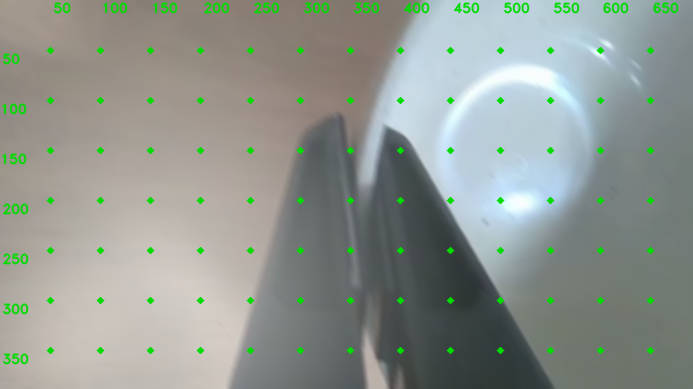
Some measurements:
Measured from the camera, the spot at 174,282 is 0.14 m away.
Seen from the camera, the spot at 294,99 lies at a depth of 0.17 m.
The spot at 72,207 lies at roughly 0.13 m from the camera.
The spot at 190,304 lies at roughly 0.14 m from the camera.
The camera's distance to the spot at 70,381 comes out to 0.12 m.
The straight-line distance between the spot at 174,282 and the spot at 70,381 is 0.03 m.
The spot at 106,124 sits 0.14 m from the camera.
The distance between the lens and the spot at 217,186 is 0.15 m.
